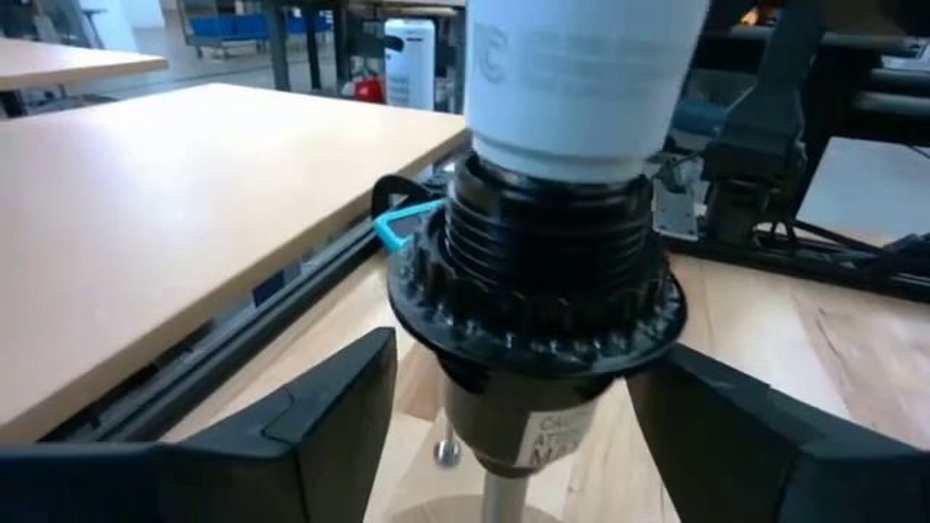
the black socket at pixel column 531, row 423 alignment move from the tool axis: right by 0.1 in and down by 0.1 in
